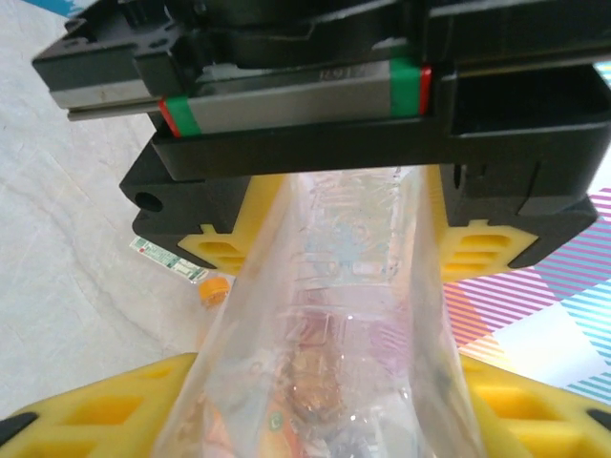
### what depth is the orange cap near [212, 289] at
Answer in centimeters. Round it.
36

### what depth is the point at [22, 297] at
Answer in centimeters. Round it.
28

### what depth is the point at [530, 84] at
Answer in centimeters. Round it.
6

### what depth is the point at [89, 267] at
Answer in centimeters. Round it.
33

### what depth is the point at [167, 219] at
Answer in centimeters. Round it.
9

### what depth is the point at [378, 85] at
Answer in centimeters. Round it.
5

